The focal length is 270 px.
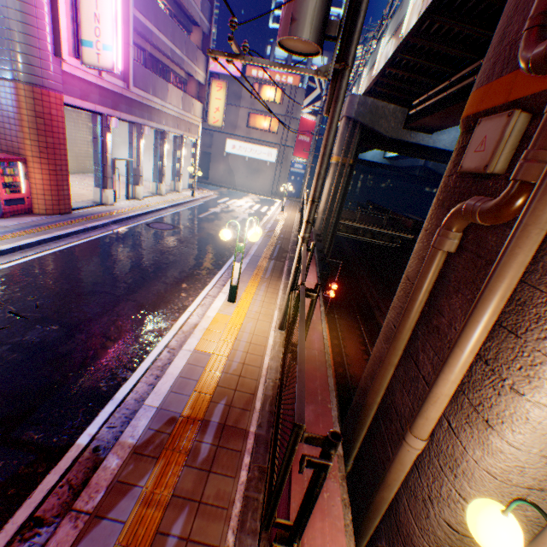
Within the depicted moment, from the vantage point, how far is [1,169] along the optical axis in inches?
367

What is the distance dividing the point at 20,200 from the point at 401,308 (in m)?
13.4

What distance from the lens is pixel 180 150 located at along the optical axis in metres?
21.1

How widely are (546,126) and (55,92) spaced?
13880 millimetres

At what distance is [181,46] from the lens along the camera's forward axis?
56.5 feet

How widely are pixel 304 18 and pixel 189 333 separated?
244 inches

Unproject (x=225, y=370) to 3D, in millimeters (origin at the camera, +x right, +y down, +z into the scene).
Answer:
(-904, 1816, 5121)

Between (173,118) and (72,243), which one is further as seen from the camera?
(173,118)

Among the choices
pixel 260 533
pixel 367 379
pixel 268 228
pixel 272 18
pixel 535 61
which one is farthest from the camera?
pixel 272 18

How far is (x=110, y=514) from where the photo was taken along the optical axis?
2893 mm

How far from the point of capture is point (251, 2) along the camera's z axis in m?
49.8

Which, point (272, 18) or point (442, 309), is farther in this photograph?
point (272, 18)

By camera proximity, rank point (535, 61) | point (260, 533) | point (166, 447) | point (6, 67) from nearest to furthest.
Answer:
point (535, 61)
point (260, 533)
point (166, 447)
point (6, 67)

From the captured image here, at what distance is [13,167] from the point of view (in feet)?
32.2

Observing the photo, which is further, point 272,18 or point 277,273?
point 272,18

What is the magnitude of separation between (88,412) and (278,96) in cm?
3488

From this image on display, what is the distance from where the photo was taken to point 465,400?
2.65 metres

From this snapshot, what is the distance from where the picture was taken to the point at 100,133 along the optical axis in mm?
12969

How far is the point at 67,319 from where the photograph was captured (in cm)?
589

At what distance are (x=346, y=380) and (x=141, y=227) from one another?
545 inches

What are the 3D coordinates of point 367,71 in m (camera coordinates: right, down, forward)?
(6.53, -14.11, 19.09)

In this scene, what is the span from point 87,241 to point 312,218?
872 cm

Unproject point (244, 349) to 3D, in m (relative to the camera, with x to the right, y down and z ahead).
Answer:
(-0.62, 1.61, 5.77)
